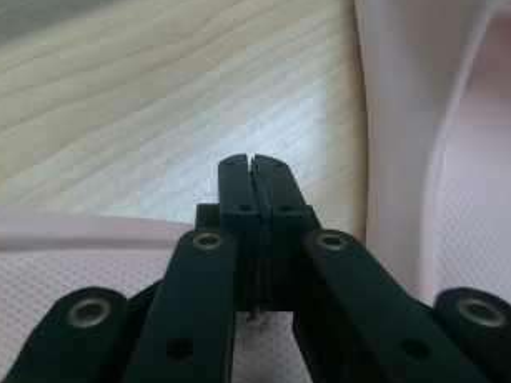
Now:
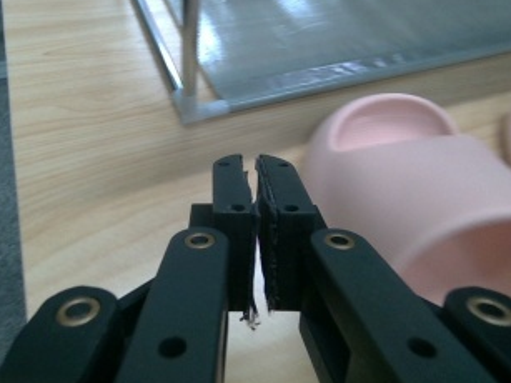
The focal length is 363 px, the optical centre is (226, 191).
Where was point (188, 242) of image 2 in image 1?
on the gripper
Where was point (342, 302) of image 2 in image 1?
on the gripper
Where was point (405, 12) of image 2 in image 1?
out of view
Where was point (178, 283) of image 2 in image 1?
on the gripper
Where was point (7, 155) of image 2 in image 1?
out of view
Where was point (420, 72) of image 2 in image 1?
out of view
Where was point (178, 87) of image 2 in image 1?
out of view
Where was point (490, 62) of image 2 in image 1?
out of view
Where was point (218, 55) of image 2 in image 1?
out of view
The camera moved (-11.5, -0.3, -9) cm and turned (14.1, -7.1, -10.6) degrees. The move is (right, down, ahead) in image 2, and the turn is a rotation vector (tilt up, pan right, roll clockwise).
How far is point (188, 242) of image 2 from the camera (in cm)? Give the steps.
Match in image 1: it moves with the camera, so can't triangulate
Depth by eye ≈ 7.3 cm
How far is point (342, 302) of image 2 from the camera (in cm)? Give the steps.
Match in image 1: it moves with the camera, so can't triangulate
Depth by eye ≈ 6.0 cm
